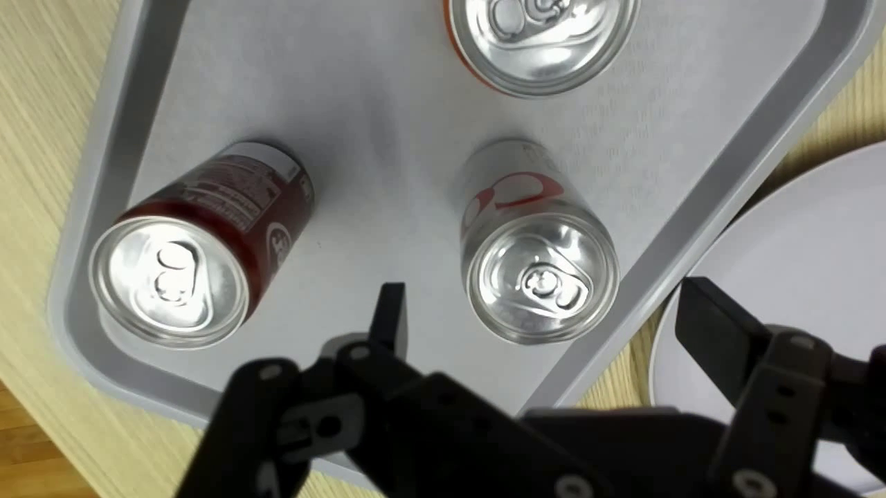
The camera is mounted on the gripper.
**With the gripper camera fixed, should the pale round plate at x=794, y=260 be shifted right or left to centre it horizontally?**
left

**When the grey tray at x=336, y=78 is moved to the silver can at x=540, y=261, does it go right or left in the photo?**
right

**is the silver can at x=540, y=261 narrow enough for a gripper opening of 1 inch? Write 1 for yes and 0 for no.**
0

